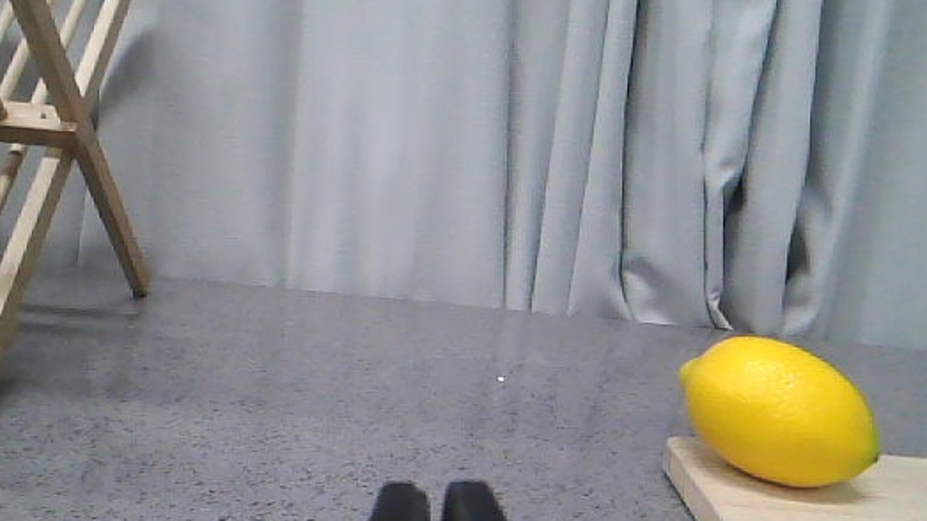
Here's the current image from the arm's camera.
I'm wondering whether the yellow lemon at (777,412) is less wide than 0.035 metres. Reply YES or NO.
NO

